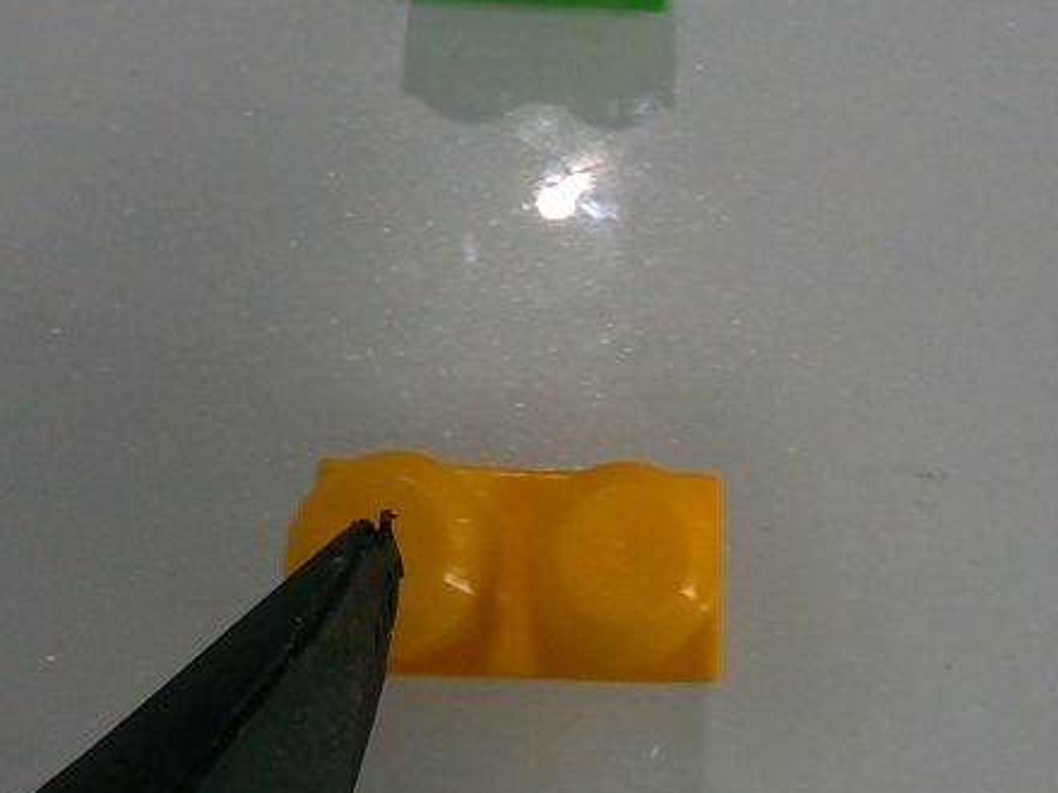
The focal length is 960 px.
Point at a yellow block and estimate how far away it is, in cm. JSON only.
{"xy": [518, 568], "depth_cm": 13.4}
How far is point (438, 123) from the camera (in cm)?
22.0
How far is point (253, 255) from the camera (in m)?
0.205
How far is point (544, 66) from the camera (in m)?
0.229
